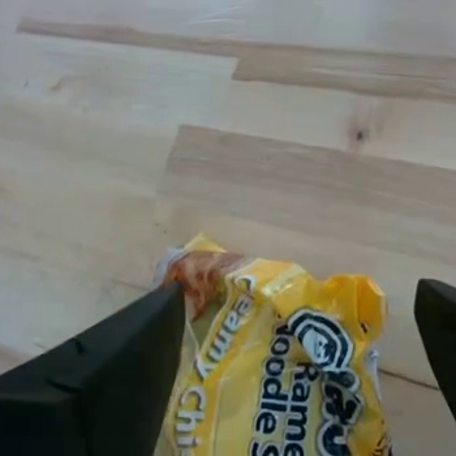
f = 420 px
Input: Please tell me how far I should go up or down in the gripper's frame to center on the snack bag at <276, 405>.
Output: The gripper should go 4 cm down.
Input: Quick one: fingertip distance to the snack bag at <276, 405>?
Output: The snack bag at <276, 405> is 4 cm away.
